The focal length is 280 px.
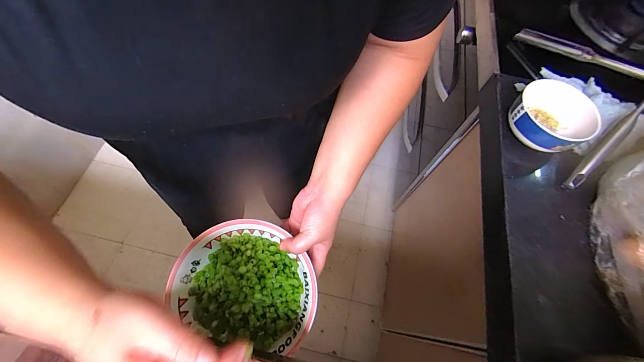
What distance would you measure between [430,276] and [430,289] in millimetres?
51

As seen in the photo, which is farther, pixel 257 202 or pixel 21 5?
pixel 257 202

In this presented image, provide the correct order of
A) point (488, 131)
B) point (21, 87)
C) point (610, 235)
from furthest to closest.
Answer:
1. point (488, 131)
2. point (610, 235)
3. point (21, 87)

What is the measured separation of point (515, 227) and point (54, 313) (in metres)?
0.467

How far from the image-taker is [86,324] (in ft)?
0.600

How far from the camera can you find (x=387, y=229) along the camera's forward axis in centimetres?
115.7

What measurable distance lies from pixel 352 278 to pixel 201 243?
855 mm

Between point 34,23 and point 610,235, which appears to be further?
point 610,235

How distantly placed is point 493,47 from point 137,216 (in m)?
1.330

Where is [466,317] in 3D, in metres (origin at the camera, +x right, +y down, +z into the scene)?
(0.487, 0.458, 0.944)

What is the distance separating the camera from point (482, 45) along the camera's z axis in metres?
0.560

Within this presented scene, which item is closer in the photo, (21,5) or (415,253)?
(21,5)

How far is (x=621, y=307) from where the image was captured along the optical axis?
320mm

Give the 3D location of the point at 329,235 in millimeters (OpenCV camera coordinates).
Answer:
(10, 70, 361)

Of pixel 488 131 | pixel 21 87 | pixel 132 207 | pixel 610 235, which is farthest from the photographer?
pixel 132 207

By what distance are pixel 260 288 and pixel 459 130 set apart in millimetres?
569

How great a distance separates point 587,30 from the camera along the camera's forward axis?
1.979ft

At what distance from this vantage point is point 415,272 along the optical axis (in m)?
1.180

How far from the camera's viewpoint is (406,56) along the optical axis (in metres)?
0.301

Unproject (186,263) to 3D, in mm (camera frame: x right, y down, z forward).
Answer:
(-173, 105, 359)

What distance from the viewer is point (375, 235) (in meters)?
1.160

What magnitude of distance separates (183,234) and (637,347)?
1249 mm

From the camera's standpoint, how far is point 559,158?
42.9 centimetres
